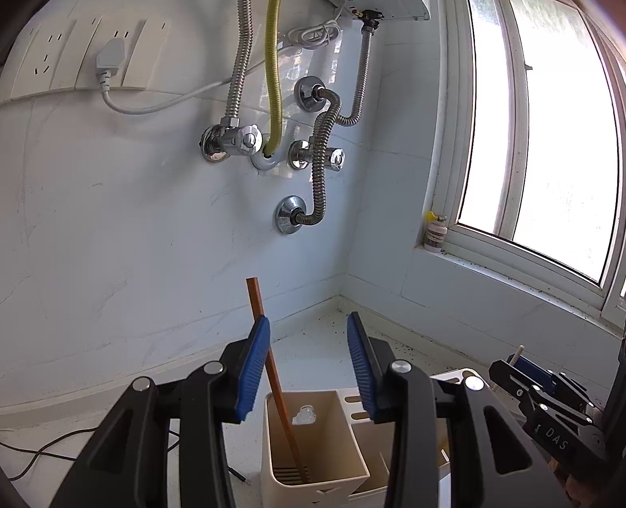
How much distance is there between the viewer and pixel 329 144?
41.6 centimetres

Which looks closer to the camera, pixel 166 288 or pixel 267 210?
pixel 166 288

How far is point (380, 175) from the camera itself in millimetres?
516

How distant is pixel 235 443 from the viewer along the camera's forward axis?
238 millimetres

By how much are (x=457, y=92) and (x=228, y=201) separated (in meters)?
0.557

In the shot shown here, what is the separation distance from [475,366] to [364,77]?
23.44 inches

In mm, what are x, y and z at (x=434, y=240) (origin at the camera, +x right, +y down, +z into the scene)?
(259, -30, 480)

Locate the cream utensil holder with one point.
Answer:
(314, 481)

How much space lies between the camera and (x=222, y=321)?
0.366 m

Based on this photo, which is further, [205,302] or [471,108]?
[471,108]

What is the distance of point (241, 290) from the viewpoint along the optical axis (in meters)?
0.378

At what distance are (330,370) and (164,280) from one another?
0.317 metres

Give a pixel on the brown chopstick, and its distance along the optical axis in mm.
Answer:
(274,374), 154 mm

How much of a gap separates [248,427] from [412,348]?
1.284ft

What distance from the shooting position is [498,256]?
0.425m

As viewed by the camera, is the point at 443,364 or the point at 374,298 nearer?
the point at 443,364

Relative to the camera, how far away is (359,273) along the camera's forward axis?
589mm

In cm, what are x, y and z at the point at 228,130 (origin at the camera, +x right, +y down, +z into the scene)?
(-9.1, -13.5, 23.4)

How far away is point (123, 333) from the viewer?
236 millimetres
